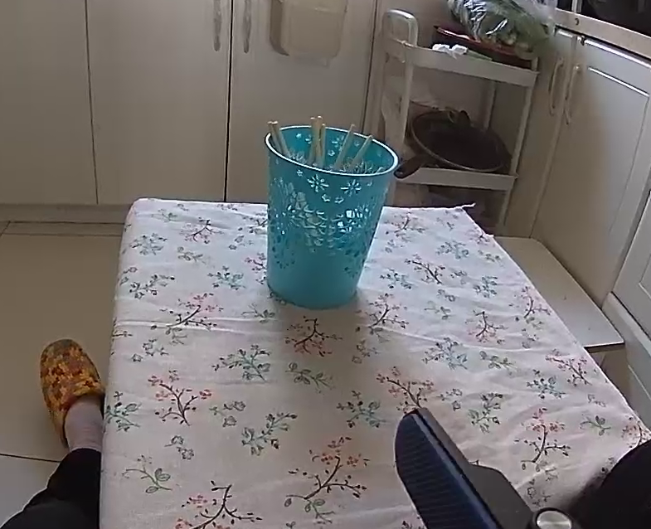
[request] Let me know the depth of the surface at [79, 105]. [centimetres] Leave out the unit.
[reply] 119.1
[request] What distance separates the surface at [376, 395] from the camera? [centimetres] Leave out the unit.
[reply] 44.2
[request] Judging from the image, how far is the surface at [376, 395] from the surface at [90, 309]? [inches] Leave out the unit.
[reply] 34.4
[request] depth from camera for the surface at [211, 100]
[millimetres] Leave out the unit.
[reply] 1262
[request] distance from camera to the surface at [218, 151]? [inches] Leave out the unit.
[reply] 53.0
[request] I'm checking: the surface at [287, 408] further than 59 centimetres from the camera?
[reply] no
